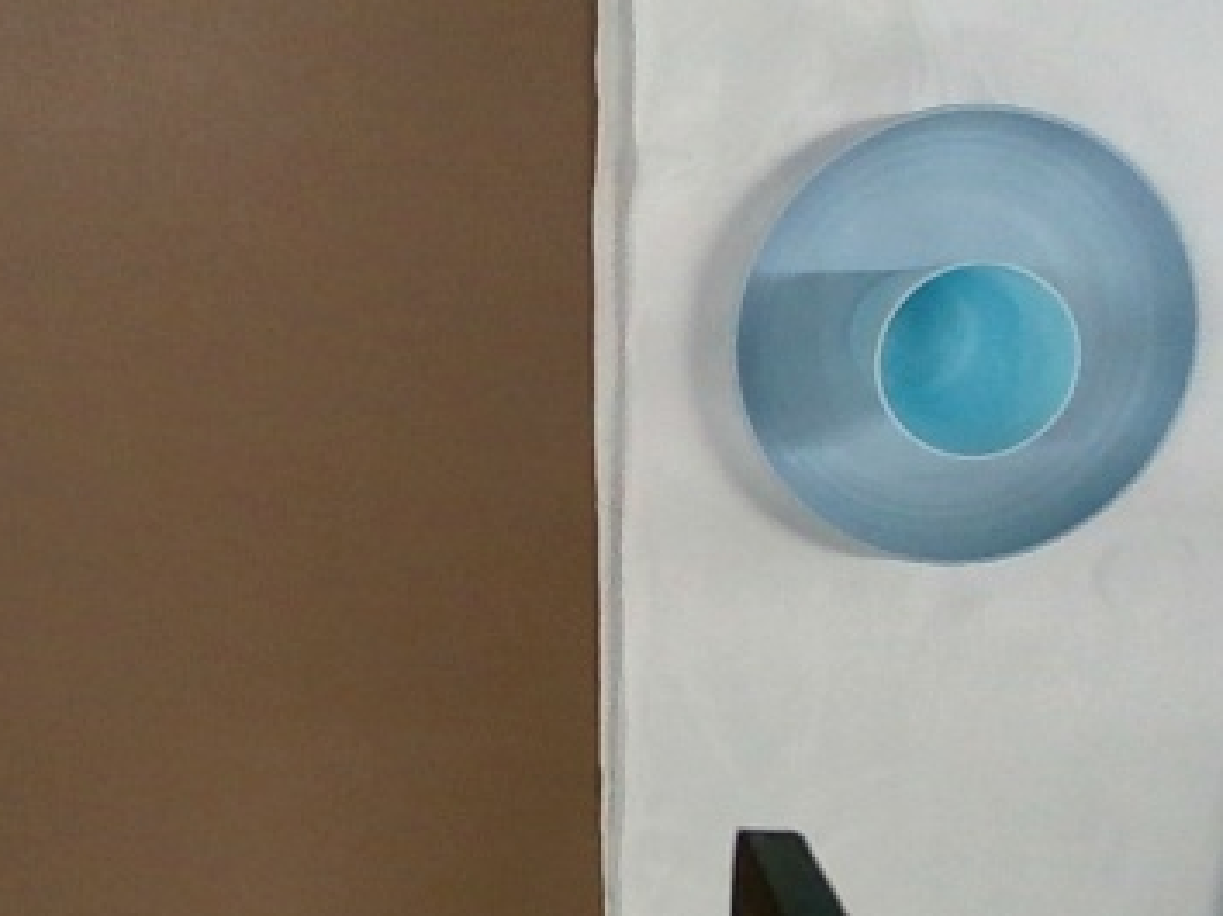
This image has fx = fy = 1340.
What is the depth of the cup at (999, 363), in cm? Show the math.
Real size ≈ 8.2 cm
Edge pixels: (880, 351), (1076, 371)
Size in pixels = √((1076 - 880)² + (371 - 351)²) = 197 px
Distance from the camera = focal length · real size / size in pixels = 1340 · 8.2 / 197 = 55.8 cm
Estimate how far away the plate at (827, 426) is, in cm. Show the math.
Real size ≈ 19.8 cm
Edge pixels: (737, 335), (1193, 335)
Size in pixels = 1193 - 737 = 456 px
Distance from the camera = focal length · real size / size in pixels = 1340 · 19.8 / 456 = 58.2 cm
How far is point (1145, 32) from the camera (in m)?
0.569
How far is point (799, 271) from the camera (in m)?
0.585
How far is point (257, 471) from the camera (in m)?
0.617
